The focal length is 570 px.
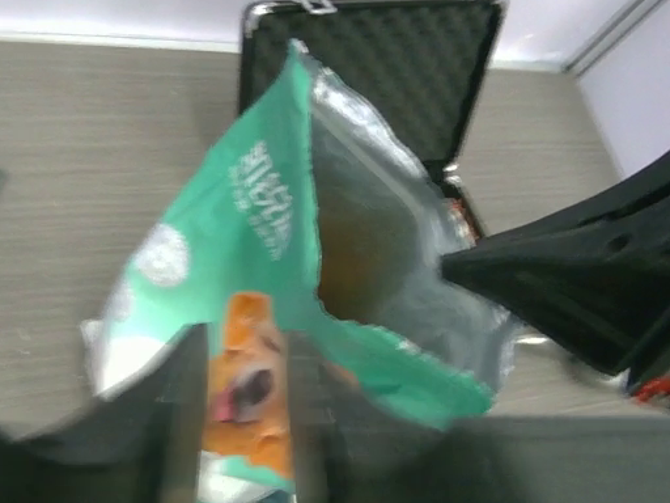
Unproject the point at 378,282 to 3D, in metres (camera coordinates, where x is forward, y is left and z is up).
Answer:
(0.288, -0.021, -0.016)

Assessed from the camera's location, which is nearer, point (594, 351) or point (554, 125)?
point (594, 351)

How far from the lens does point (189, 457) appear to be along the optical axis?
0.336 ft

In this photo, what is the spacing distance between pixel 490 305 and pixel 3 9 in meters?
0.665

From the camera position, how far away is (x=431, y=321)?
26.8 cm

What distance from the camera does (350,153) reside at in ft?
0.840

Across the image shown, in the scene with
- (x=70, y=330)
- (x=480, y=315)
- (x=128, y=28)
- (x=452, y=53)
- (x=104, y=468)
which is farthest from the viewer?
(x=128, y=28)

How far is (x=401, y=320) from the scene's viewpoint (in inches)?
11.10

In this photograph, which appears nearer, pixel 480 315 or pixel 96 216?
pixel 480 315

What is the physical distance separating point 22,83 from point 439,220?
0.568 m

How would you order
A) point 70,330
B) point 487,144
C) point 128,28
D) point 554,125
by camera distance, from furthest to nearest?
point 554,125, point 487,144, point 128,28, point 70,330

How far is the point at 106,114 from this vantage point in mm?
637

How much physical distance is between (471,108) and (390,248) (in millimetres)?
479

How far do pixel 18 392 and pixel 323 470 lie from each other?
0.514 m

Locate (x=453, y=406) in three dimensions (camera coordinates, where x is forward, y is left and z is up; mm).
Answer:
(236, -47, -63)

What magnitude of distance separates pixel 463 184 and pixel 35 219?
54.2 centimetres

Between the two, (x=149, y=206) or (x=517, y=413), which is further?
(x=517, y=413)

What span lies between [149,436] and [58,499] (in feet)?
0.098

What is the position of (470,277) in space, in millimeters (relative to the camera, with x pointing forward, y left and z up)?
(248, -56, -11)

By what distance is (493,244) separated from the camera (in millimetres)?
247

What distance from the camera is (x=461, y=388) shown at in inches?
9.11

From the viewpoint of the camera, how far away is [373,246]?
0.281 metres

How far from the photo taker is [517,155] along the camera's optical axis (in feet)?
2.825
